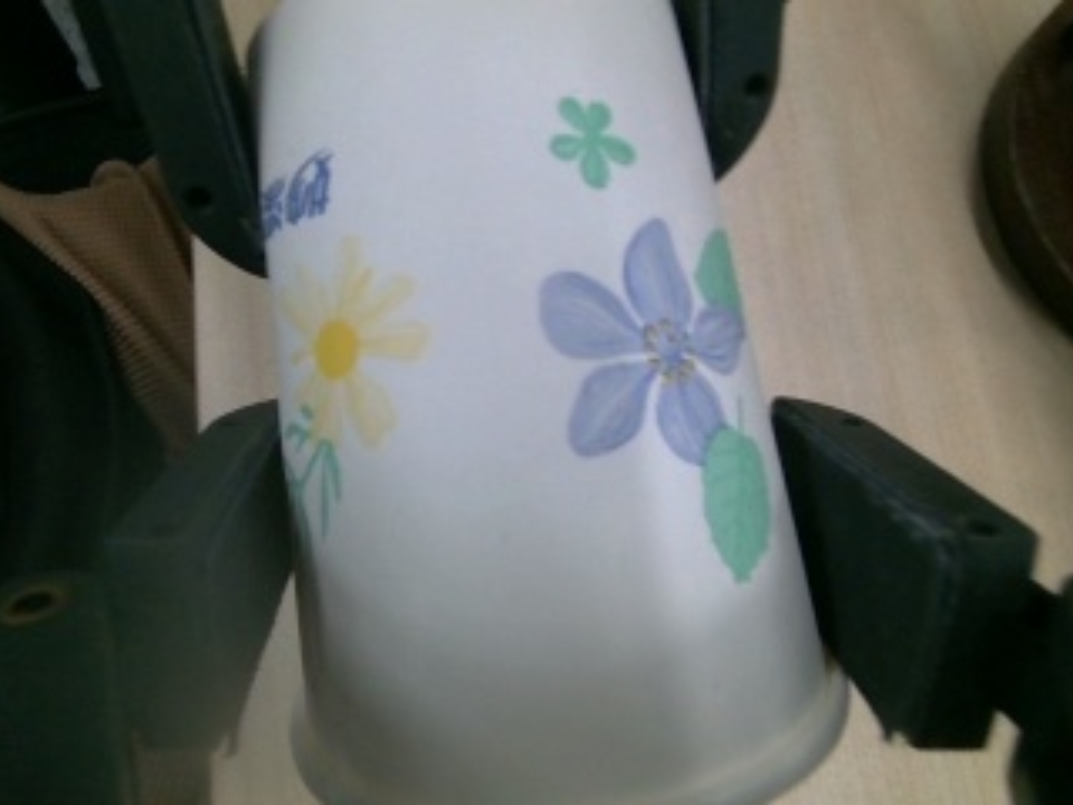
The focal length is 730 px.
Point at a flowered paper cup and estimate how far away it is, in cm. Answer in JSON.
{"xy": [561, 649], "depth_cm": 6.0}
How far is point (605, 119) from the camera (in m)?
0.06
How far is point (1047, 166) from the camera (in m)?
0.15
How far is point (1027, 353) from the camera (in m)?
0.15
